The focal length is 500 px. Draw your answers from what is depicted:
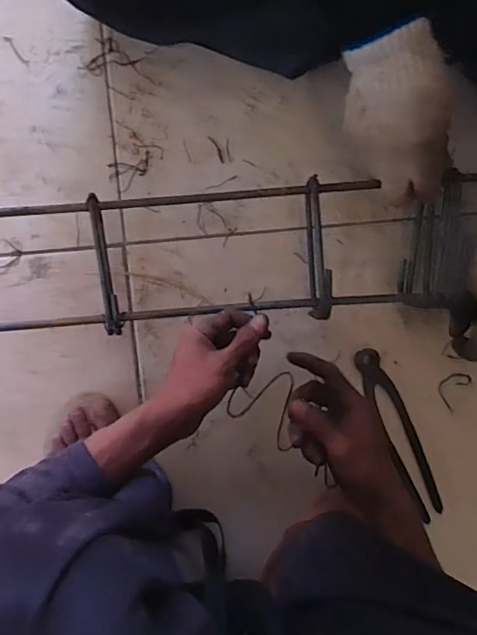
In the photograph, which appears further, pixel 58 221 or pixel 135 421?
pixel 58 221

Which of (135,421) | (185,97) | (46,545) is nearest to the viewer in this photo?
(46,545)

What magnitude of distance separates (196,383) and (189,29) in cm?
34.9

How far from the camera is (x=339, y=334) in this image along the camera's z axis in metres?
0.58

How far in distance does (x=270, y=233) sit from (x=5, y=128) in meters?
0.32

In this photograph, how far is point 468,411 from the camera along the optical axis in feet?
1.93

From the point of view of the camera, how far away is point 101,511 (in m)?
0.25

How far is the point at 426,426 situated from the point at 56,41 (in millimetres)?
610

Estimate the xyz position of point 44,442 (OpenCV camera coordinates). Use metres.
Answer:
(-0.221, 0.142, 0.565)

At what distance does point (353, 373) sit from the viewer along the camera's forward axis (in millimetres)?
583

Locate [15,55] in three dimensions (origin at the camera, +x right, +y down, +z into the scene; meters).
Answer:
(-0.246, -0.288, 0.545)

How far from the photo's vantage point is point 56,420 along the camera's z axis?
56.6 centimetres

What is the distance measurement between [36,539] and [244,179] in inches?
17.41

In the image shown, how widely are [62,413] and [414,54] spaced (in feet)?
1.62

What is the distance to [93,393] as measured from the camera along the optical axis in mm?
564

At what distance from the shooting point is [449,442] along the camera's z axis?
59.0cm

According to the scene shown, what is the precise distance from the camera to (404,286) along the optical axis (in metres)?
0.55

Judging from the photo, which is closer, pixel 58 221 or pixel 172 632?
pixel 172 632

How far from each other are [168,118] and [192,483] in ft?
1.39

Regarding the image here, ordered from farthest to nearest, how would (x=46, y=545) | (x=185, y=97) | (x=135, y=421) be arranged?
(x=185, y=97) > (x=135, y=421) > (x=46, y=545)

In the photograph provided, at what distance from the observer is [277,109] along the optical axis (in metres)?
0.56

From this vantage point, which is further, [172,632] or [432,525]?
[432,525]

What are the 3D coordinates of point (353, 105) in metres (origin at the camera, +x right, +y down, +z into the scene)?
(0.102, -0.189, 0.440)
